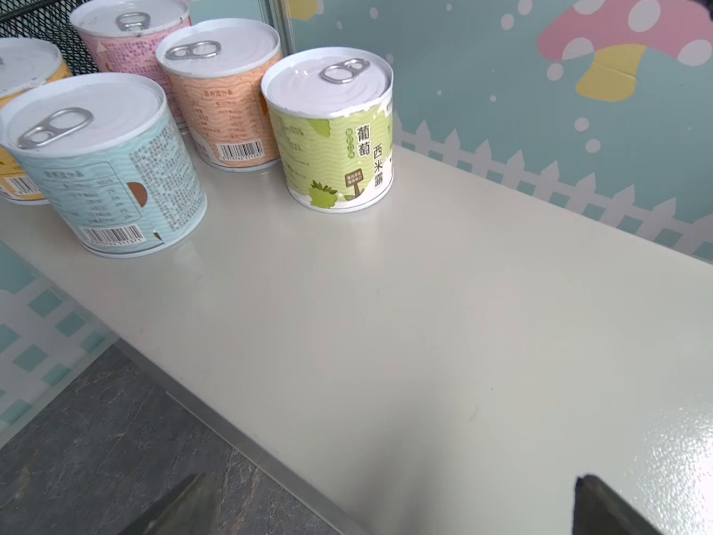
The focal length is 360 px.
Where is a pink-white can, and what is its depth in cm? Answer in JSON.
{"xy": [124, 23], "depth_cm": 24.3}
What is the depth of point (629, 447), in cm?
15.3
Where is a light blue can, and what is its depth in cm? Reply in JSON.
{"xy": [91, 137], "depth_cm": 17.1}
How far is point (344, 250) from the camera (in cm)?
21.5
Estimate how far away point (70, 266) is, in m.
0.204
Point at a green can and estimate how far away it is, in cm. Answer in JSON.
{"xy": [328, 85], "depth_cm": 20.4}
